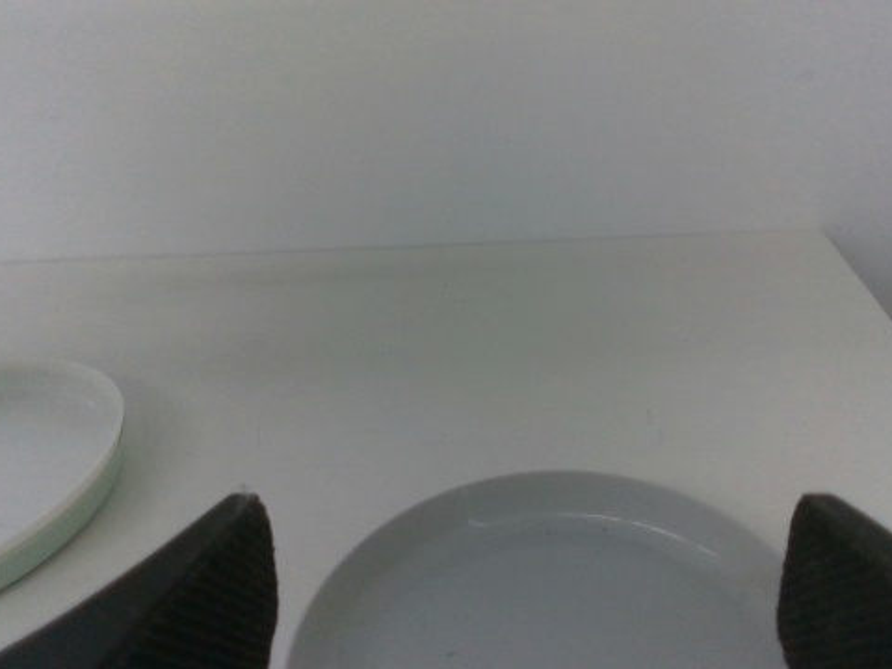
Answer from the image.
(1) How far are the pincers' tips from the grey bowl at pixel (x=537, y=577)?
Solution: 233 mm
